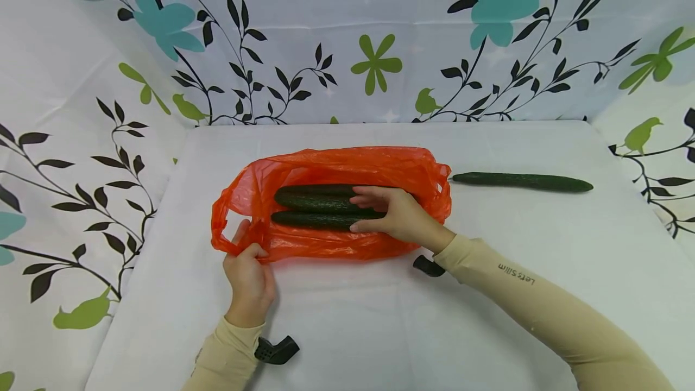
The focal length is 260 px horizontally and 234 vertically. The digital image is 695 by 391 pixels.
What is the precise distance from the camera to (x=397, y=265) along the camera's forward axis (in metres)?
0.464

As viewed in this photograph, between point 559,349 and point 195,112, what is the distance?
2.675 feet

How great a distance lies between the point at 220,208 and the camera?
0.356 meters

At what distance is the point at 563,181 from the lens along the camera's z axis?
0.534m

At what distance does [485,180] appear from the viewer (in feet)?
1.788

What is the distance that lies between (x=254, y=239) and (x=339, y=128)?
378 mm

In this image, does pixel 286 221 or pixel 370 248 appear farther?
pixel 286 221

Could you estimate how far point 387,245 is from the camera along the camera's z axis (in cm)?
45.3

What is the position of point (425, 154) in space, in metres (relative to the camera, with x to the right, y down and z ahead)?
(0.150, -0.093, 0.536)

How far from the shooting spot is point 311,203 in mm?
486

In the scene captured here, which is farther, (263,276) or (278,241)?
(278,241)

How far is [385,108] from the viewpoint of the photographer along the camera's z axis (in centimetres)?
61.8

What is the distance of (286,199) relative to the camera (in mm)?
500

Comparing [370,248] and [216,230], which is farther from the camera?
[370,248]

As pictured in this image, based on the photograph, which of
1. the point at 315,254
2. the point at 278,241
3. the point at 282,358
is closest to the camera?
the point at 282,358

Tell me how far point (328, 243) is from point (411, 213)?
151 mm

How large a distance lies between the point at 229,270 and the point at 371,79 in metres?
0.480

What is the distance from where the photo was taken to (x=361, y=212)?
48.3 cm

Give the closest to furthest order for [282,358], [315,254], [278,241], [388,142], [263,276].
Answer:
[282,358] → [263,276] → [315,254] → [278,241] → [388,142]

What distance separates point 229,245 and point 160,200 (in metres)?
0.278

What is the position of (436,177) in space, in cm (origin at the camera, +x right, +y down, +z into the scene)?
(13.5, -3.2, 42.0)

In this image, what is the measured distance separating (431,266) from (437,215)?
9.2 centimetres

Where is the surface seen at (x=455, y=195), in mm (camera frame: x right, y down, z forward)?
(218, 2, 551)
